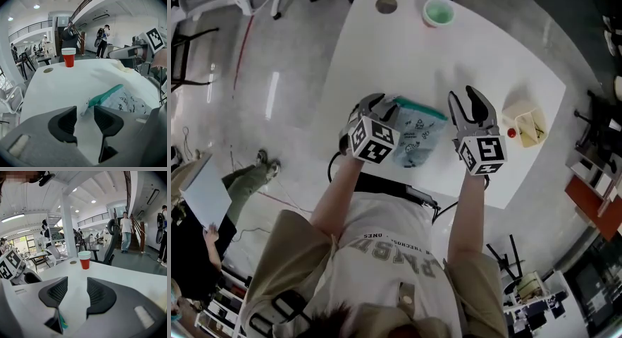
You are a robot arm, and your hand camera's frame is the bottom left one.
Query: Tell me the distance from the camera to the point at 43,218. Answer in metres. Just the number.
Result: 2.11
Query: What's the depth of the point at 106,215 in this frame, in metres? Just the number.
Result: 3.90
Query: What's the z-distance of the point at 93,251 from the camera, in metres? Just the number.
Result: 1.03
